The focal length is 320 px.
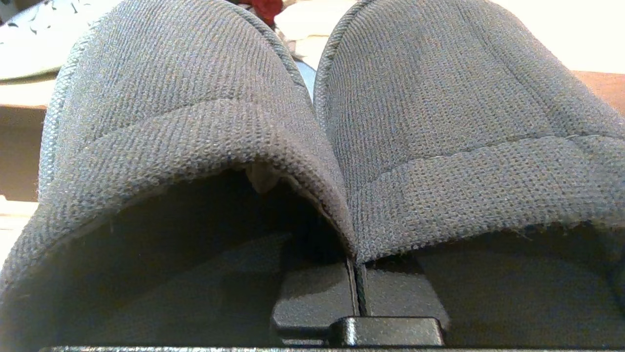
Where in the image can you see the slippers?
(312, 122)

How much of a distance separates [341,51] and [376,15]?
2.0 centimetres

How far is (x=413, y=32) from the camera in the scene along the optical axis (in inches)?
4.66

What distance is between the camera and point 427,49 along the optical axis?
11.3 cm

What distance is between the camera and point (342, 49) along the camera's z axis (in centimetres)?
13.0

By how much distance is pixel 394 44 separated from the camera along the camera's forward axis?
119 mm

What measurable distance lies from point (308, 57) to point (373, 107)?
0.73 meters

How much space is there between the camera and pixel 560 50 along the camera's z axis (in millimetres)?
679

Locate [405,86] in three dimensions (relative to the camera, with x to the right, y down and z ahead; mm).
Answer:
(32, -32, 108)

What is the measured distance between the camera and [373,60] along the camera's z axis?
120 mm

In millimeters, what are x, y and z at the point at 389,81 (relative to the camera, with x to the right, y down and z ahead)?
(27, -34, 112)

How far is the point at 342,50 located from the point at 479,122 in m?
0.07

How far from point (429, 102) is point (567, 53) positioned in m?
0.82

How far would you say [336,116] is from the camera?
4.64 inches

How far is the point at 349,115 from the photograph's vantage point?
114mm
